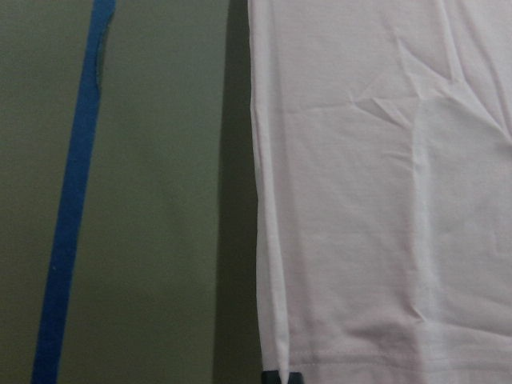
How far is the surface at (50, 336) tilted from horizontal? 0°
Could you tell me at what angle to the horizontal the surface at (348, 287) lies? 0°
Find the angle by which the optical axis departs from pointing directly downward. 13°
